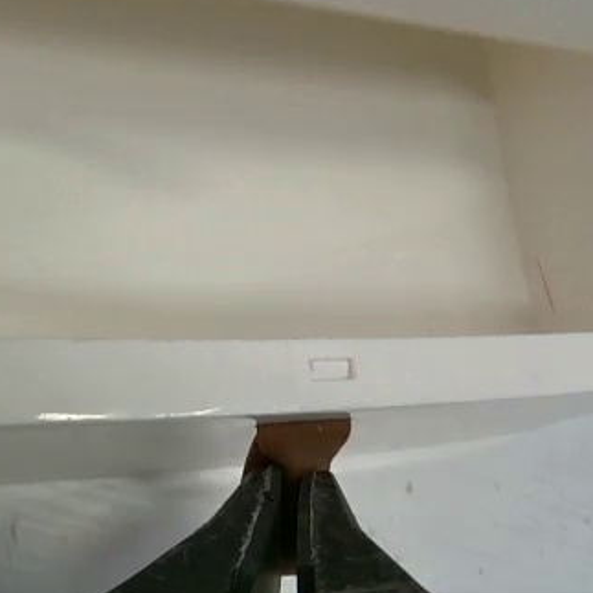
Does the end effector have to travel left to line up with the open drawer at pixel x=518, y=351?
No.
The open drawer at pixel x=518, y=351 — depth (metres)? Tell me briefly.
The distance from the camera to the open drawer at pixel x=518, y=351 is 0.155 m.
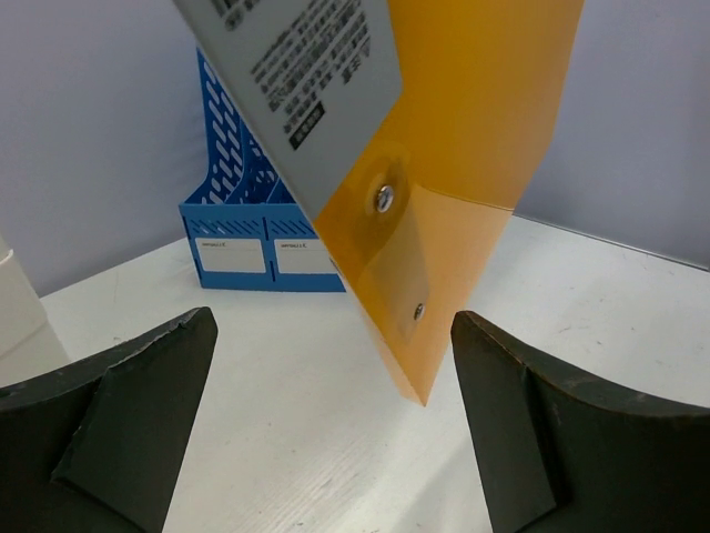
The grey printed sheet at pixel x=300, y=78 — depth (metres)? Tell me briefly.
The distance from the camera to the grey printed sheet at pixel x=300, y=78 is 0.081 m.
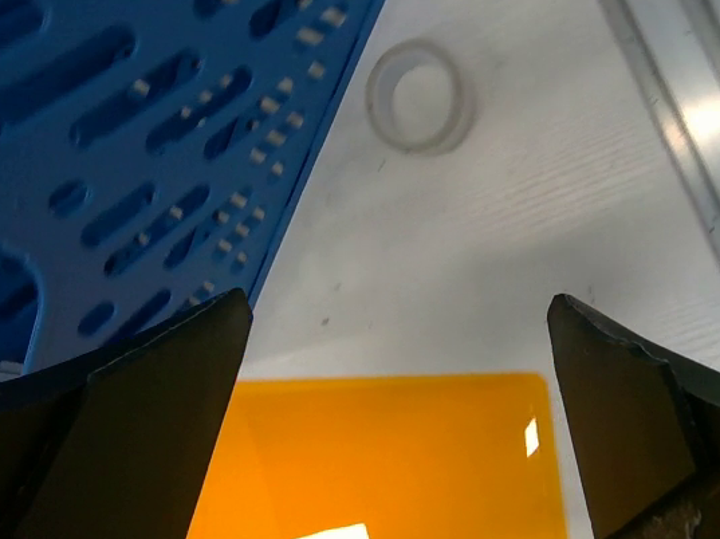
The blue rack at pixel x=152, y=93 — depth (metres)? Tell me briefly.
The distance from the camera to the blue rack at pixel x=152, y=93 is 0.179 m.
